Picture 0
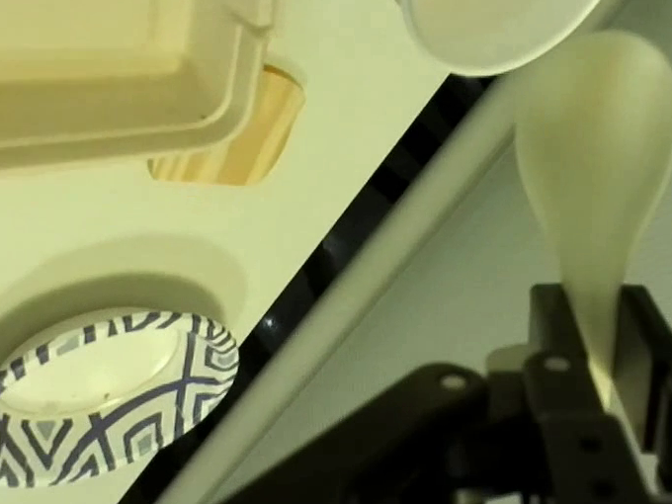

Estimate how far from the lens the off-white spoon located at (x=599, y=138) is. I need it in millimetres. 157 mm or so.
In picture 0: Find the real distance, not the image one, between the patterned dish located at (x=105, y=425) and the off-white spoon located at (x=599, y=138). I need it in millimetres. approx 412 mm
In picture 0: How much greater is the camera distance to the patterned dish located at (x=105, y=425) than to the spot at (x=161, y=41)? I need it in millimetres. 164 mm more distance.
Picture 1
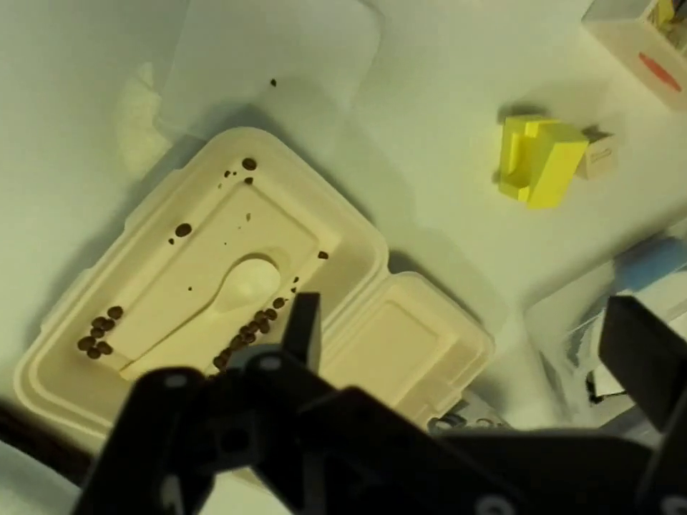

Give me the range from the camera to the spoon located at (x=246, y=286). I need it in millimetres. Roughly 411 mm.
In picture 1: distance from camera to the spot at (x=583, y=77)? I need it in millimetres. About 429 mm from the camera.
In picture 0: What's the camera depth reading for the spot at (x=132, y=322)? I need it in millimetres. It's 392 mm away.
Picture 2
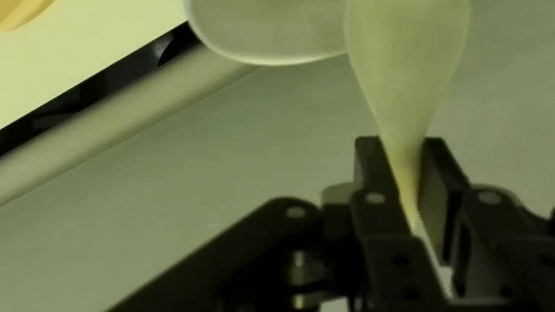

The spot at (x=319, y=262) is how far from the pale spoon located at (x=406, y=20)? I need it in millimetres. Straight line: 76 mm.
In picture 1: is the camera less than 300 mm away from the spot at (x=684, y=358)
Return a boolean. True
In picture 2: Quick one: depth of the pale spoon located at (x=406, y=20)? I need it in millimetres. 156 mm, roughly.
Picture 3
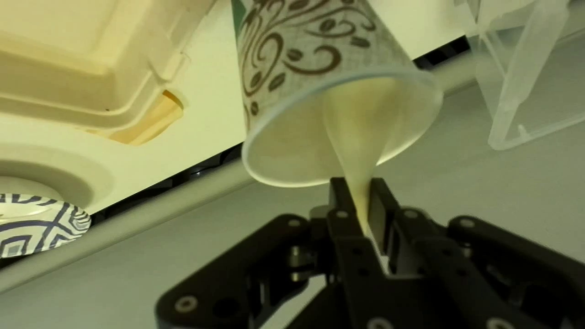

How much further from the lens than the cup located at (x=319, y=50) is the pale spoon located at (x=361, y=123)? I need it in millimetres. The gap is 51 mm.
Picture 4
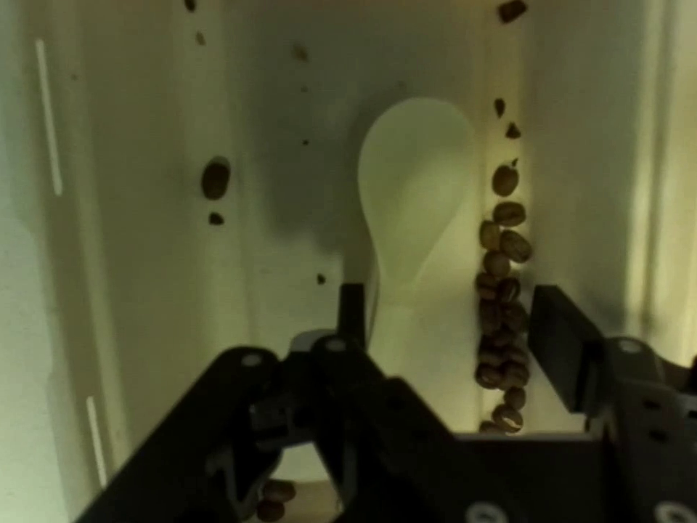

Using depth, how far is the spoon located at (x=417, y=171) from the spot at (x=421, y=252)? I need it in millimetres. The distance is about 27 mm.
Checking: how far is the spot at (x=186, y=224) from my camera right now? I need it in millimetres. I'd say 167 mm.
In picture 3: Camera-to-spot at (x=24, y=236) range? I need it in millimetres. Maybe 362 mm.
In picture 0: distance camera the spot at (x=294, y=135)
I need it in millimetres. 398 mm.
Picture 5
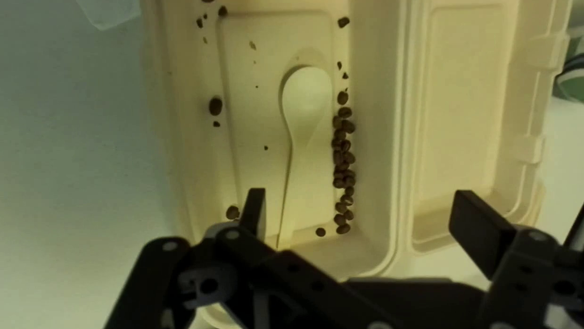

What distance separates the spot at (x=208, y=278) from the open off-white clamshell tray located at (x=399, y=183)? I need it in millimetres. ~192 mm
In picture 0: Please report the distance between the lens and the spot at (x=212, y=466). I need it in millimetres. About 652 mm.
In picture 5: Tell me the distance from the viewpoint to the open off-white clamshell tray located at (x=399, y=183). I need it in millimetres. The open off-white clamshell tray located at (x=399, y=183) sits about 268 mm away.
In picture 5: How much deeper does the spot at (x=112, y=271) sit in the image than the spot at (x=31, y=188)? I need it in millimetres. That's about 34 mm.
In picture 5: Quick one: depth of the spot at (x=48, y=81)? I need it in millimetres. 199 mm or so.
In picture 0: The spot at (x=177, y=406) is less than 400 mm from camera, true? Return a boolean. False
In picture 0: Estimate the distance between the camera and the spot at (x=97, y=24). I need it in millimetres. The camera is 309 mm from the spot at (x=97, y=24).
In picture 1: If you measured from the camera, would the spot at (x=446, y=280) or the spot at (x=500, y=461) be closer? the spot at (x=500, y=461)
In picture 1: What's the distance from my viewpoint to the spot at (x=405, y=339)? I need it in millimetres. Roughly 478 mm from the viewpoint.
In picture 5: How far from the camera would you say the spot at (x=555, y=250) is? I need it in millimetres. Around 109 mm.
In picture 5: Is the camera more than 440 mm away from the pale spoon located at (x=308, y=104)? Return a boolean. False
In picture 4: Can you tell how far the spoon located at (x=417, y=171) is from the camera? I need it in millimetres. 166 mm.
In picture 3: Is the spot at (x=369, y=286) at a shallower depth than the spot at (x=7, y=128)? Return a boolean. True
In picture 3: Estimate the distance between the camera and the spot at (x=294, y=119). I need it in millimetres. 185 mm from the camera.
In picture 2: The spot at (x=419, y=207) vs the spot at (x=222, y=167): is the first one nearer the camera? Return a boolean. True
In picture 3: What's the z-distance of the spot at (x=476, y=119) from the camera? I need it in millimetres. The camera is 348 mm from the spot at (x=476, y=119).
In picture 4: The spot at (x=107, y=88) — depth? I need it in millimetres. The camera is 132 mm from the spot at (x=107, y=88).
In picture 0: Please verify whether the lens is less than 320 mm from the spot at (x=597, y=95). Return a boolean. True
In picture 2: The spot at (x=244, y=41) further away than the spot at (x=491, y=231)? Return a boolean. True
